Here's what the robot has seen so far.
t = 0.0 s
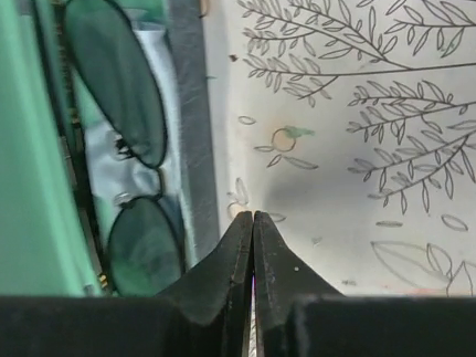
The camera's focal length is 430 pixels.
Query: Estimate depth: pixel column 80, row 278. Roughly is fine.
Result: 188 millimetres
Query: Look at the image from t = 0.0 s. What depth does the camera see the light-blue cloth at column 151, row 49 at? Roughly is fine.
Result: 139 millimetres
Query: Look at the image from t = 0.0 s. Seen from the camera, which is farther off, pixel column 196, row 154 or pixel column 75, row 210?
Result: Pixel column 75, row 210
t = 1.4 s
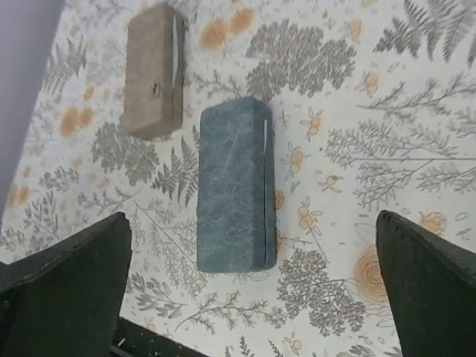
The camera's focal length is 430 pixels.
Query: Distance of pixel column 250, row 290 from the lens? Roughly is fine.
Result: 397 millimetres
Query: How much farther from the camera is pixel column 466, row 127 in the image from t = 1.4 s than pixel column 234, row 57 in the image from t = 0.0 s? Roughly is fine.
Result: 173 millimetres
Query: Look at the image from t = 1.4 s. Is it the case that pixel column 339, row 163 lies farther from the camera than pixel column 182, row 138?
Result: No
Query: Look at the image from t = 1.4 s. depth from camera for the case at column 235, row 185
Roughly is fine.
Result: 388 millimetres
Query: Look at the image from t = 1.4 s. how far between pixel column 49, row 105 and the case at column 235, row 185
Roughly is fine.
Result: 451 millimetres
